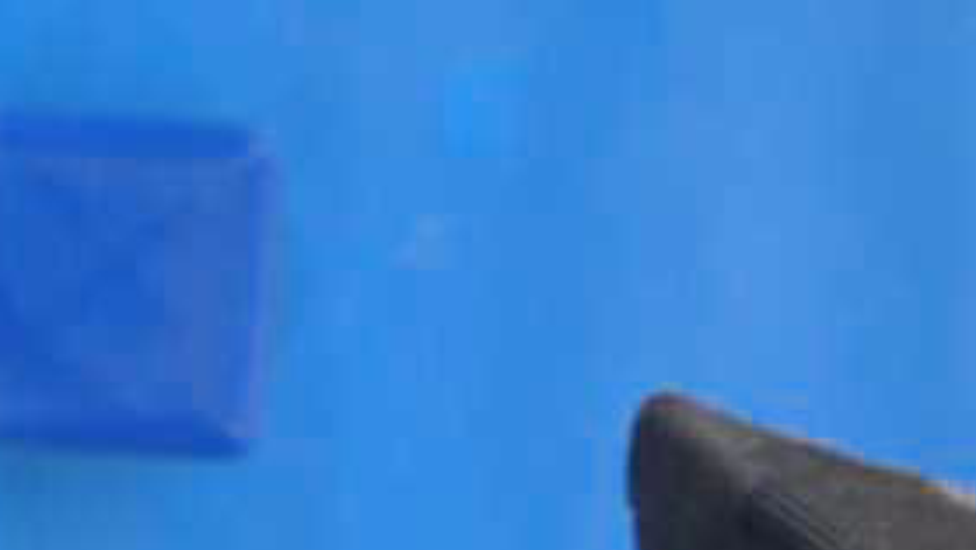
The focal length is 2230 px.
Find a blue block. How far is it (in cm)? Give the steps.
Location: (113, 239)
Endpoints: (99, 446), (117, 120)
Apparent size = sqrt((117 - 99)**2 + (446 - 120)**2) = 326 px
Physical size ~ 3.6 cm
Depth = focal length * physical size / apparent size = 2230 * 3.6 / 326 = 24.6 cm
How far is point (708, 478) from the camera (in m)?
0.147
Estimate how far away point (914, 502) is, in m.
0.131
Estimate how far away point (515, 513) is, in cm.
29.3
